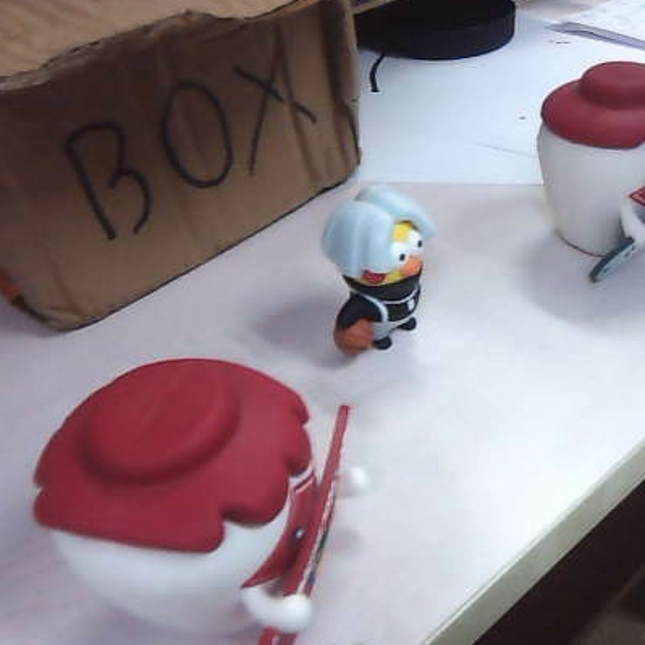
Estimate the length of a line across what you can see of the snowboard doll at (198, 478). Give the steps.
True span ≈ 6.6 cm
Endpoints: (141, 618), (245, 366)
Apparent span = sqrt((245 - 141)^2 + (618 - 366)^2) = 273 px
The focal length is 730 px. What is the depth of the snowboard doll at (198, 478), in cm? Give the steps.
Distance from the camera = focal length * true span / apparent span = 730 * 6.6 / 273 = 17.6 cm
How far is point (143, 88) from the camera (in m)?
0.292
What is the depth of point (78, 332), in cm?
31.7
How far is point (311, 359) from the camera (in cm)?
29.3
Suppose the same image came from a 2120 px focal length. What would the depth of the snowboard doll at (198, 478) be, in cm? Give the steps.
Distance from the camera = focal length * true span / apparent span = 2120 * 6.6 / 273 = 51.3 cm
